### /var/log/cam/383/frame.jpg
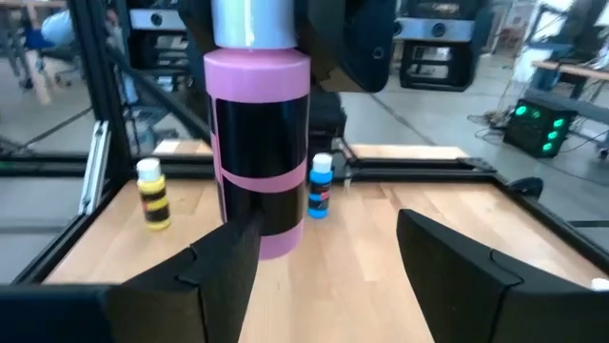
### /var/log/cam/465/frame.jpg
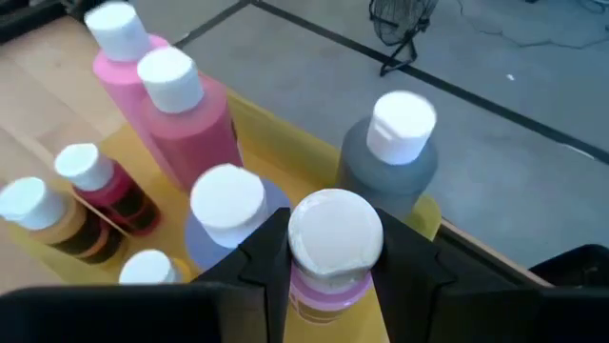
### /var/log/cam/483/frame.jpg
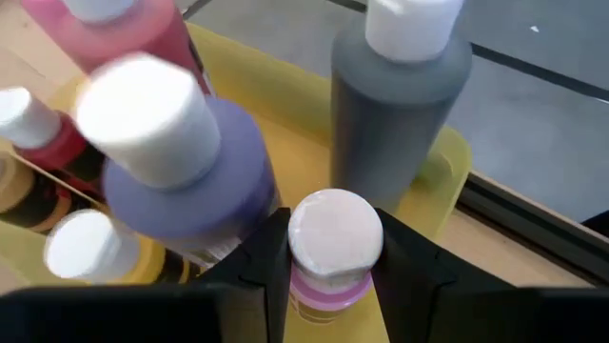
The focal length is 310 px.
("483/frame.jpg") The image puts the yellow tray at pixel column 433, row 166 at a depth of 0.195m.
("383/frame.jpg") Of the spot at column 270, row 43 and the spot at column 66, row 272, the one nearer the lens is the spot at column 270, row 43.
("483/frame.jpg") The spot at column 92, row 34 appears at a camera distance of 0.119m.
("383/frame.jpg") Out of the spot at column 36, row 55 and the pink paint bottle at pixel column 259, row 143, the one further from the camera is the spot at column 36, row 55.
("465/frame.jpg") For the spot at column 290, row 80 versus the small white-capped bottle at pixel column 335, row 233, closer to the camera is the small white-capped bottle at pixel column 335, row 233.
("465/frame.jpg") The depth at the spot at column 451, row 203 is 1.220m.
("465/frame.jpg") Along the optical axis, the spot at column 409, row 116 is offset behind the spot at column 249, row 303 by 0.085m.
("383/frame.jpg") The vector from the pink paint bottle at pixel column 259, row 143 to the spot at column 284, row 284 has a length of 0.312m.
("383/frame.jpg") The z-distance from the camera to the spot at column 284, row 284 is 0.370m.
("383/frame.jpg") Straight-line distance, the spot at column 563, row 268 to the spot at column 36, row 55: 5.254m.
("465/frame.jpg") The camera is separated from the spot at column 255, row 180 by 0.118m.
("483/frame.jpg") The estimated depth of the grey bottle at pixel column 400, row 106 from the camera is 0.100m.
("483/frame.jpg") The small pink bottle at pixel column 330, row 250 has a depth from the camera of 0.083m.
